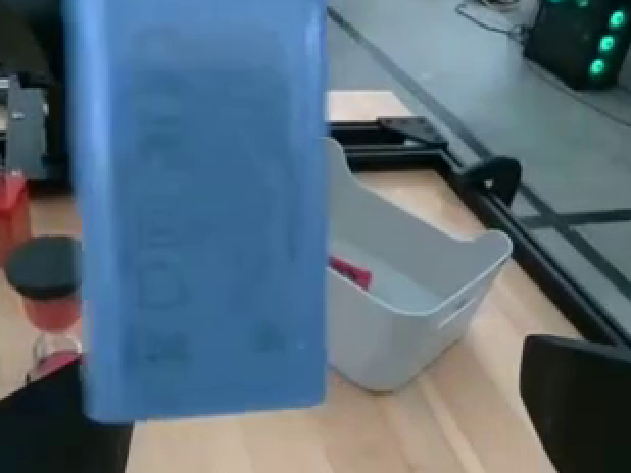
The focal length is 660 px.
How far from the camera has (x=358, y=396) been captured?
445mm

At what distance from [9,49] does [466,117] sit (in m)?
3.03

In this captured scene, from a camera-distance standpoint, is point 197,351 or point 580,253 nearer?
point 197,351

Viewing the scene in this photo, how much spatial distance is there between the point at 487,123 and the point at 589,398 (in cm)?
303.1

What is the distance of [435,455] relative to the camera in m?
0.42

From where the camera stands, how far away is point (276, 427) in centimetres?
41.3

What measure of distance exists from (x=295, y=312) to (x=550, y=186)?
2.68 meters

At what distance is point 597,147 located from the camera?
2.96 meters

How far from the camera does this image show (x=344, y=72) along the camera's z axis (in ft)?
10.46

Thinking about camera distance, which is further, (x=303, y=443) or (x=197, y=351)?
(x=303, y=443)

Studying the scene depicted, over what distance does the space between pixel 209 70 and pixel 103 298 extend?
0.088 ft

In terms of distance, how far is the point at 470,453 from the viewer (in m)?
0.42

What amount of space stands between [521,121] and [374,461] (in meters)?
2.88

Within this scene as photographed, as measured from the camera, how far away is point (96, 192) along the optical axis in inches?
2.70

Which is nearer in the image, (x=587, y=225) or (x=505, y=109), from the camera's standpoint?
(x=587, y=225)

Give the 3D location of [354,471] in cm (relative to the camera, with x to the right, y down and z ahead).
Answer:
(2.3, 14.1, 39.6)

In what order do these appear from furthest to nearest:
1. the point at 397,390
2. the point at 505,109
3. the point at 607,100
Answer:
the point at 607,100 → the point at 505,109 → the point at 397,390

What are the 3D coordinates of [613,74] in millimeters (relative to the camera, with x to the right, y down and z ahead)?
(1505, -820, 3480)

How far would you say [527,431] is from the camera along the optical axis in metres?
0.45

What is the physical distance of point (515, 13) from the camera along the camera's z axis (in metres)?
4.30

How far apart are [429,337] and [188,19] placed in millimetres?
379

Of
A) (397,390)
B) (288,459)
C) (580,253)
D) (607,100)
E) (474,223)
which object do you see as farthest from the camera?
(607,100)

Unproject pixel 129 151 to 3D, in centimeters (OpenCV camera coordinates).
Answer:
(-2.0, -0.9, 6.9)
